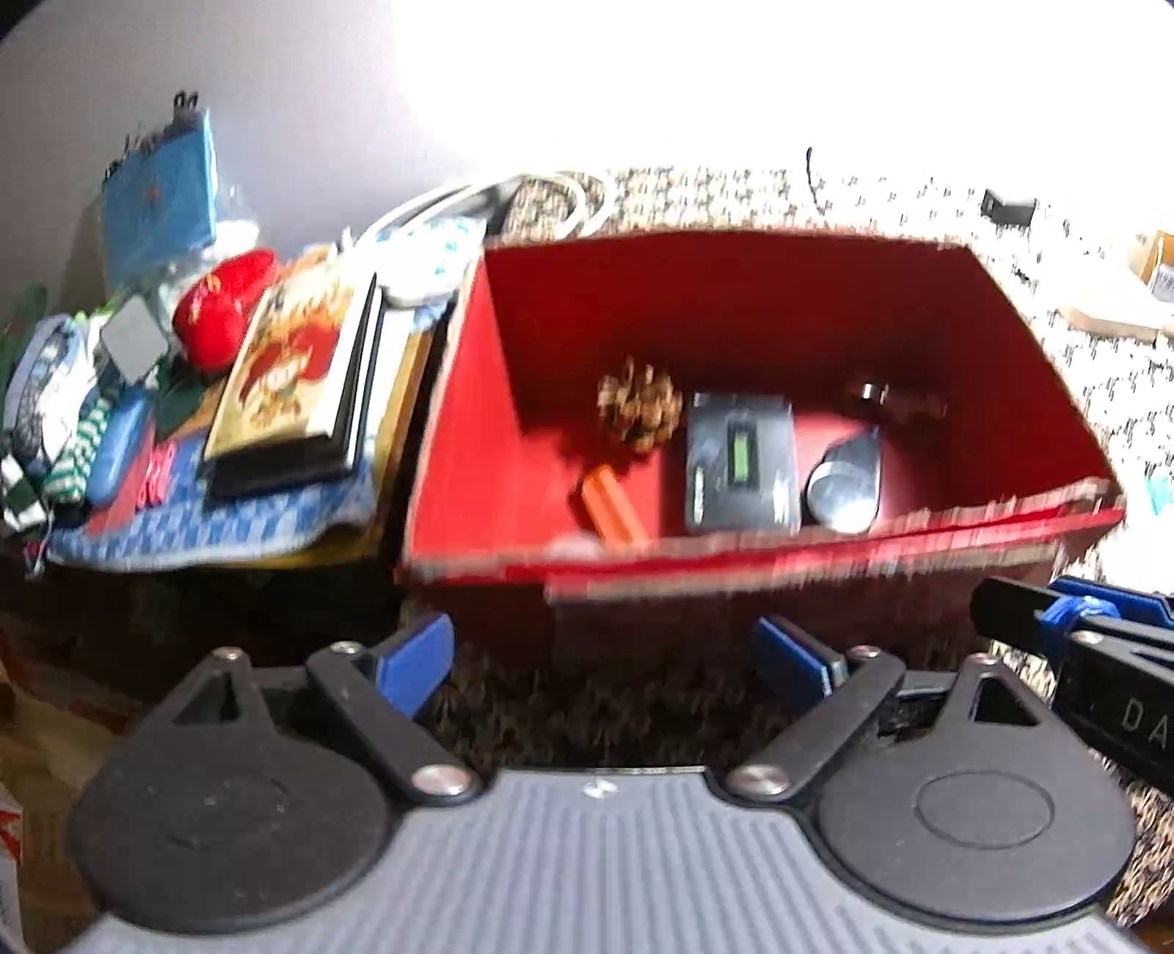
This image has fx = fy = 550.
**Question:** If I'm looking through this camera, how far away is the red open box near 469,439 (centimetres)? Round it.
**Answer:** The camera is 24 centimetres from the red open box near 469,439.

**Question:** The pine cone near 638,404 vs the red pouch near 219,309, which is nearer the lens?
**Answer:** The pine cone sits closer.

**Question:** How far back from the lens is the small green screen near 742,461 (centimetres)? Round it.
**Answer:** I'd estimate 30 centimetres.

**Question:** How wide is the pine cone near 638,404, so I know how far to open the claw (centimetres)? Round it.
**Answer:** My estimate is 5 centimetres.

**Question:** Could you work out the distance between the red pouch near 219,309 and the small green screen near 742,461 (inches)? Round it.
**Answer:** Roughly 20 inches in a straight line.

